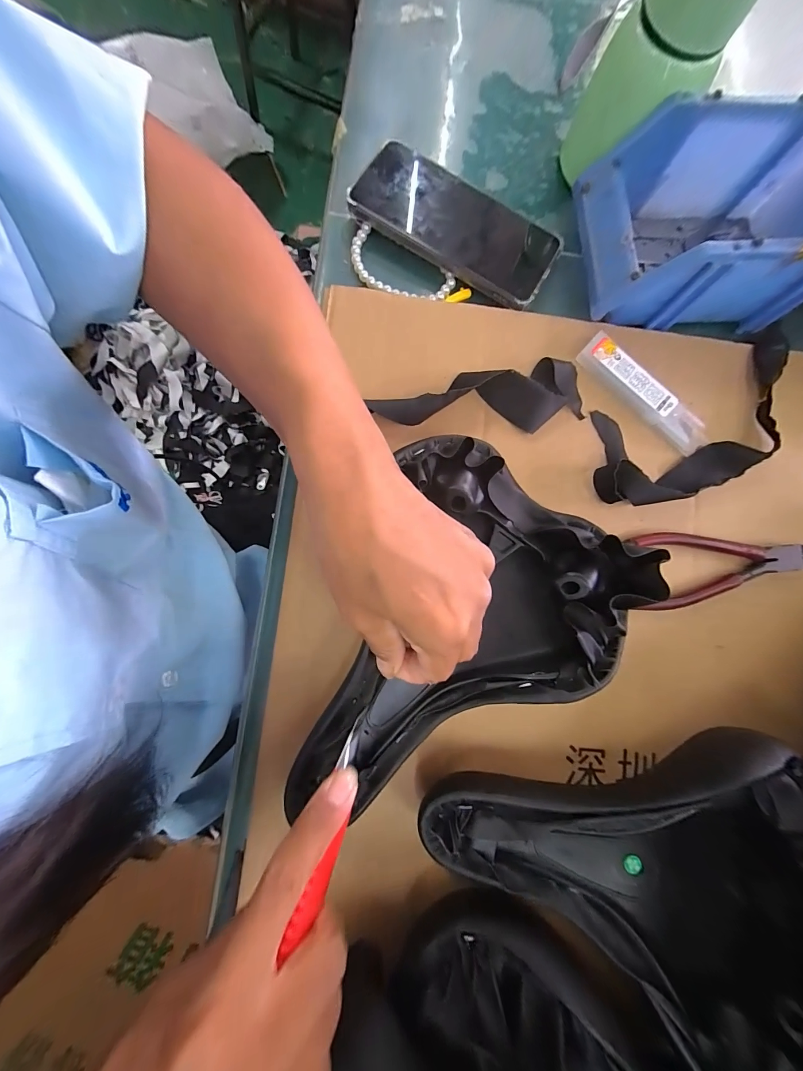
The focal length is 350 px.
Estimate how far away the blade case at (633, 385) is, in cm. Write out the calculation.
Edge pixels: (587, 344), (702, 446)
Real size ~ 11.6 cm
Apparent size = sqrt((702 - 587)**2 + (446 - 344)**2) = 154 px
Distance from the camera = focal length * real size / apparent size = 350 * 11.6 / 154 = 26.4 cm
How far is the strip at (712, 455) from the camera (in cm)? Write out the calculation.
Edge pixels: (600, 499), (779, 326)
Real size ~ 18.9 cm
Apparent size = sqrt((779 - 600)**2 + (499 - 326)**2) = 249 px
Distance from the camera = focal length * real size / apparent size = 350 * 18.9 / 249 = 26.6 cm
